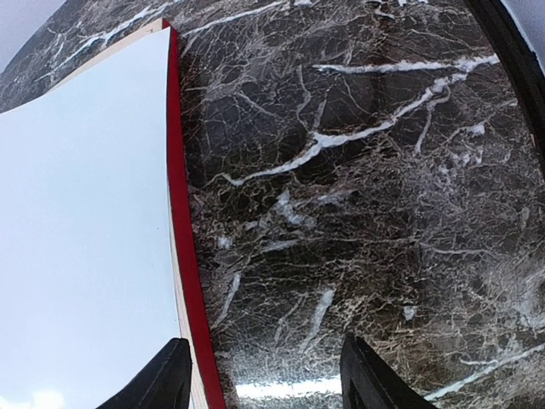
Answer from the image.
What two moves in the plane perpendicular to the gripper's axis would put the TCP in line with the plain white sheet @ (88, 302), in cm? 14.5 to the left; 7.0 down
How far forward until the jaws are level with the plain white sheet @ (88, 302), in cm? 8.3
